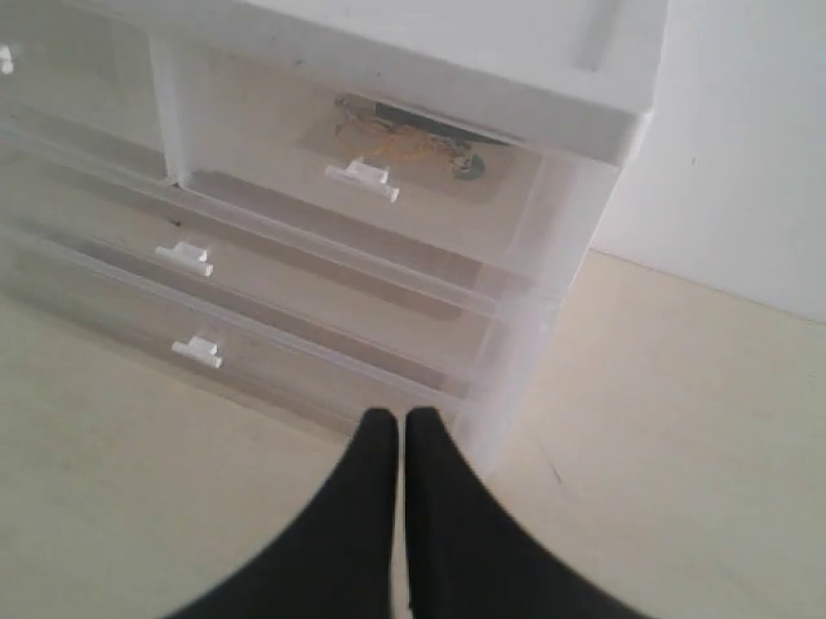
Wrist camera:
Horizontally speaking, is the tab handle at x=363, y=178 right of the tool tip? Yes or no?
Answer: no
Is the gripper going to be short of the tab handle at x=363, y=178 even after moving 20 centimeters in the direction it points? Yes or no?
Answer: no
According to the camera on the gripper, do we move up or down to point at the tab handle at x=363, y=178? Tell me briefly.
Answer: Direction: up.
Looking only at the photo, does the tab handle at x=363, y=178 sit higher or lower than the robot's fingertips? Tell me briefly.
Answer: The tab handle at x=363, y=178 is higher in the photo.
